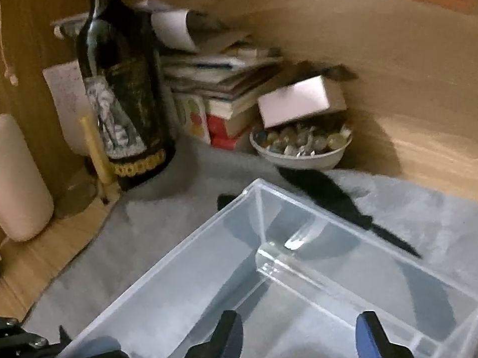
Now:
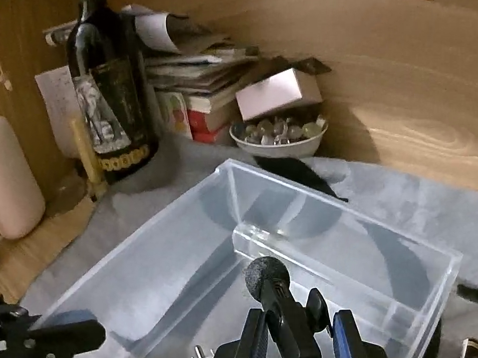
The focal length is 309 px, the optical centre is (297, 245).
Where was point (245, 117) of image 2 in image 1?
[268, 124]
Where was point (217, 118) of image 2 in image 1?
[237, 122]
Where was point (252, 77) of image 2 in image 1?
[276, 83]
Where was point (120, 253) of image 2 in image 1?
[145, 286]
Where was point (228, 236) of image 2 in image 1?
[251, 254]
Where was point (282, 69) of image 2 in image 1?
[308, 76]
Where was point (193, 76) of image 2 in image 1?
[214, 80]
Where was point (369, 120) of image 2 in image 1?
[394, 131]
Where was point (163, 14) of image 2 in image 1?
[183, 12]
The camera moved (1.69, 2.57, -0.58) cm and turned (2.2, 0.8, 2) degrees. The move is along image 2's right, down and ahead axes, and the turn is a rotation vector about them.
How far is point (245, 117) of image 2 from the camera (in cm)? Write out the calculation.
In image 1: (268, 124)
Lens distortion: too large to triangulate
Estimated depth ≈ 30.5 cm
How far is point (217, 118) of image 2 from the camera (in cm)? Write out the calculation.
In image 1: (237, 122)
Lens distortion: too large to triangulate
Estimated depth ≈ 30.4 cm
